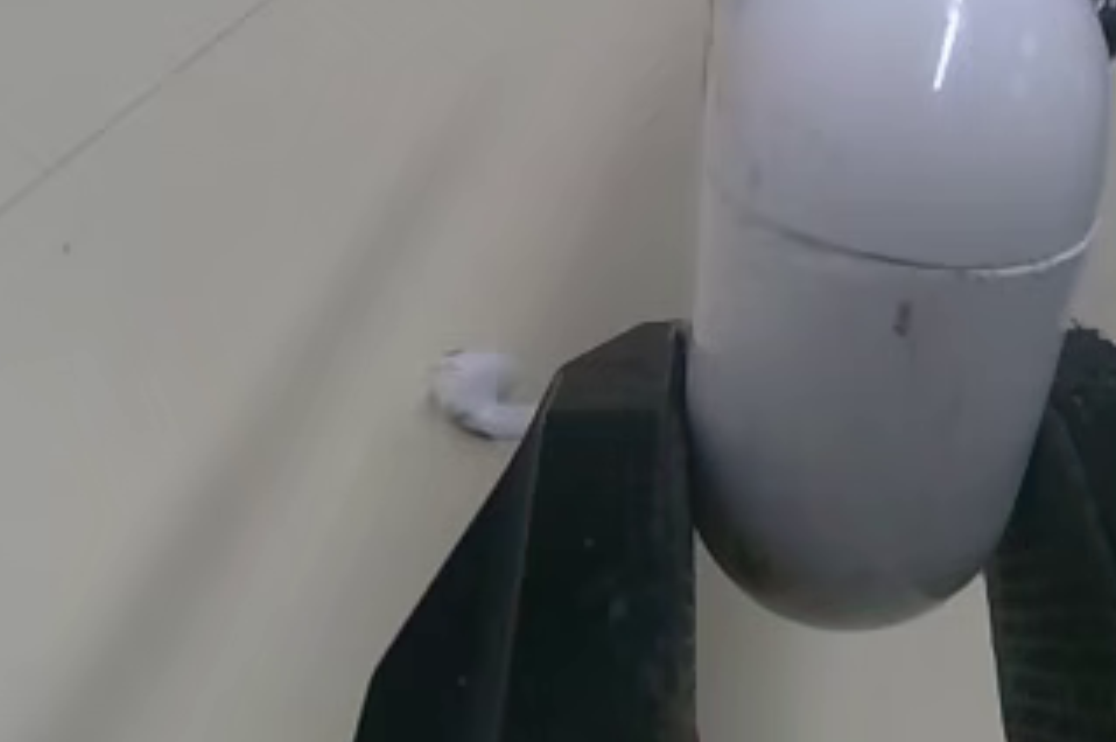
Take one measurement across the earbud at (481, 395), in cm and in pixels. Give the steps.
True size: about 1.8 cm
Edges: (481, 351), (481, 439)
Apparent size = 439 - 351 = 88 px
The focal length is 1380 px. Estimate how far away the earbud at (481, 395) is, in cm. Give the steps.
Distance = focal length * true size / apparent size = 1380 * 1.8 / 88 = 28.2 cm
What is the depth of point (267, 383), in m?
0.27
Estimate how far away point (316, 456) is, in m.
0.26
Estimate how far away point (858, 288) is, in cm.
6.7
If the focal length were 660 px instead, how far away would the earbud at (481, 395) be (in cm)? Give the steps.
Distance = focal length * true size / apparent size = 660 * 1.8 / 88 = 13.5 cm
